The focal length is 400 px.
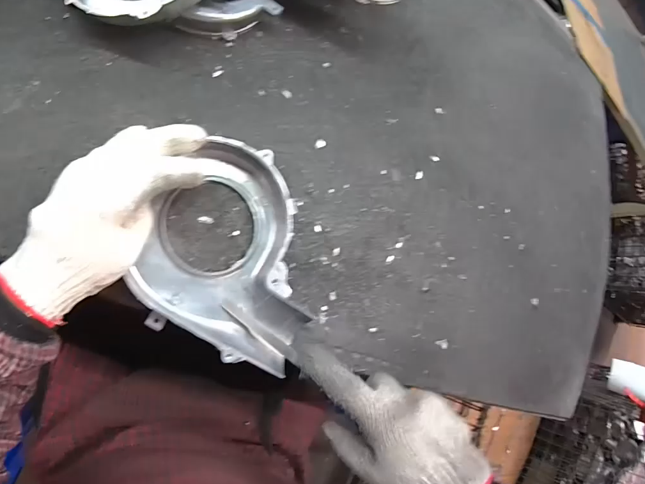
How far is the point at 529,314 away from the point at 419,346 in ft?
0.731

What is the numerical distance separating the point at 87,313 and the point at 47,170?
9.60 inches

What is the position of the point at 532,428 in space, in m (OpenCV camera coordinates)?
(1.087, 0.836, 1.561)

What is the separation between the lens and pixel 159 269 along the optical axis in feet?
1.016

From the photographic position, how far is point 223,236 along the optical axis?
0.336 metres

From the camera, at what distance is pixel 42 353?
0.214 m

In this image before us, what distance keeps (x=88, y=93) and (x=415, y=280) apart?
0.382 m

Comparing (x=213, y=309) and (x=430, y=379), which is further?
(x=430, y=379)

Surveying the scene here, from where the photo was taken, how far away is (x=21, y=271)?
0.705 ft

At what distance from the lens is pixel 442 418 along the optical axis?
0.290 m

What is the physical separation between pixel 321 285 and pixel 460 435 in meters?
0.190

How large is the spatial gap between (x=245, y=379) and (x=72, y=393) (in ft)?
0.738

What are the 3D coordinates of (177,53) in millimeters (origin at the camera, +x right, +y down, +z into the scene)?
(-127, -184, 329)

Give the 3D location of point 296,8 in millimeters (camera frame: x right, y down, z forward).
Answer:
(-13, -260, 387)

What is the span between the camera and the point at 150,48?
31.7 cm

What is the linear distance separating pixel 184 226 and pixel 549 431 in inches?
80.92

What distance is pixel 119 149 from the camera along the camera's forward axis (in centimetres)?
26.6

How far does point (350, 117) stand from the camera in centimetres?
40.4

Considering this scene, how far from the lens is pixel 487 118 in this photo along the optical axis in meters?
0.515
